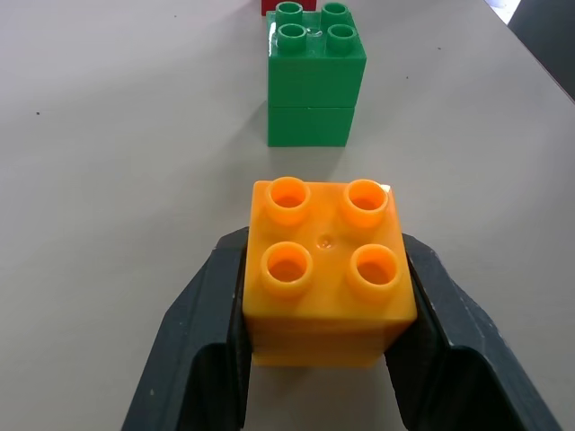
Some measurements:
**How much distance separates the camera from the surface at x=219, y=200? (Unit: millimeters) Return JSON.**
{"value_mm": 122}

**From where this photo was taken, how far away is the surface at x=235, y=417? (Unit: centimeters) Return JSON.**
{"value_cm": 6.7}

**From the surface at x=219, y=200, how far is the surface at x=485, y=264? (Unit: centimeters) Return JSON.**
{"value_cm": 8.5}

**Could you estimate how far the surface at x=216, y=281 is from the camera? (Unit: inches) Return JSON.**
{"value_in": 2.7}

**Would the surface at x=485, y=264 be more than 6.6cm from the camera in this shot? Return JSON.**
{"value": true}

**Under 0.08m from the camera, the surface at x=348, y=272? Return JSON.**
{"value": true}

